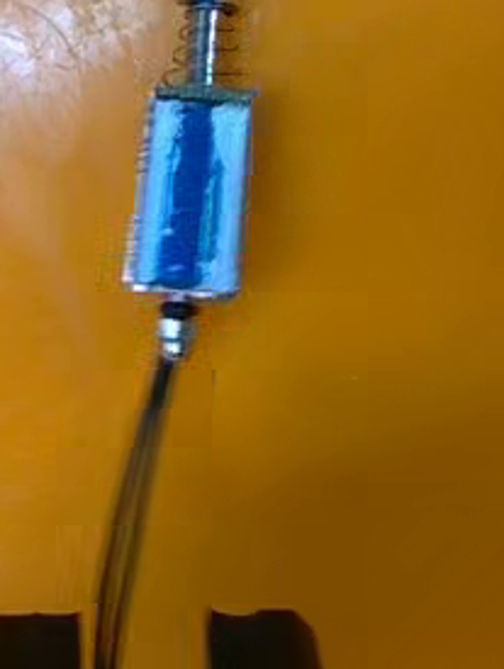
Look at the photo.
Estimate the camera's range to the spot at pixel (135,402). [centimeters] 15.9 centimeters
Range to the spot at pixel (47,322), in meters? 0.155 meters
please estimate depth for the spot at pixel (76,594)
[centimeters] 16.6 centimeters
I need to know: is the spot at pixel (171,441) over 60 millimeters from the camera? Yep
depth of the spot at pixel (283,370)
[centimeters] 15.9 centimeters
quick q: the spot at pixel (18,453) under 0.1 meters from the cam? Nope
